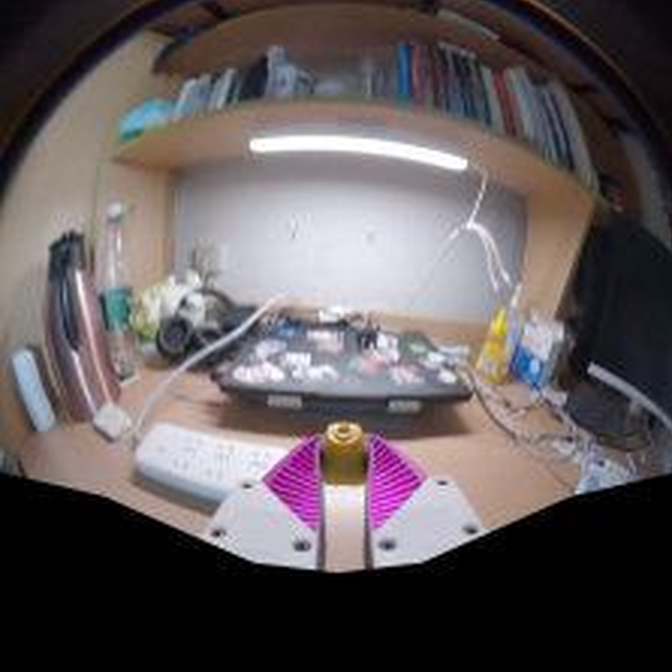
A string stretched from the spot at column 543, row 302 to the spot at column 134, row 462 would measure thirty-two inches.
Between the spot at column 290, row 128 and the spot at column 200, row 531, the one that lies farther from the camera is the spot at column 290, row 128.
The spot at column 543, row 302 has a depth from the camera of eighteen inches.
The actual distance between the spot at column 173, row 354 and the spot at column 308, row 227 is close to nineteen inches.
